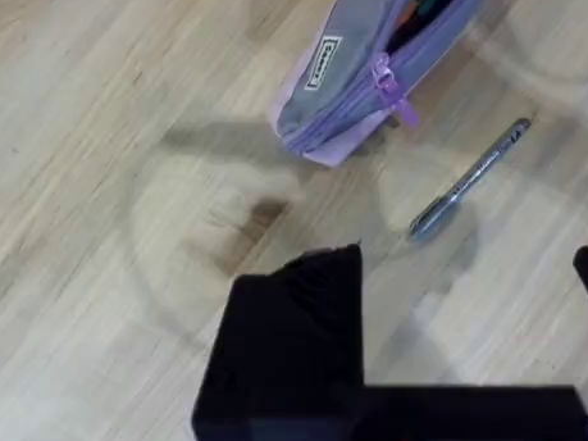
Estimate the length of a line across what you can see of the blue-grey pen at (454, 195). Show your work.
Actual size ~ 14.3 cm
Endpoints: (411, 239), (529, 121)
Apparent size = sqrt((529 - 411)**2 + (239 - 121)**2) = 167 px
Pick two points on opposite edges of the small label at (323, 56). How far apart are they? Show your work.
Actual size ~ 4.0 cm
Endpoints: (309, 90), (333, 36)
Apparent size = sqrt((333 - 309)**2 + (90 - 36)**2) = 59 px
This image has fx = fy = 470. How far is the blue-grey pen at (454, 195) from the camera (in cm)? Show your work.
Distance = focal length * actual size / apparent size = 470 * 14.3 / 167 = 40.2 cm
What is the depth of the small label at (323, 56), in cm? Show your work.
Distance = focal length * actual size / apparent size = 470 * 4.0 / 59 = 31.9 cm
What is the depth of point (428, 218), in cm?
39.1
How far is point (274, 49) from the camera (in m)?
0.367
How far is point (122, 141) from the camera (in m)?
0.352
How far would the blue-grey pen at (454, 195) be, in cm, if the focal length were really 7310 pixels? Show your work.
Distance = focal length * actual size / apparent size = 7310 * 14.3 / 167 = 625.9 cm
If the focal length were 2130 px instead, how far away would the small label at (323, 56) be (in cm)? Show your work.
Distance = focal length * actual size / apparent size = 2130 * 4.0 / 59 = 144.4 cm
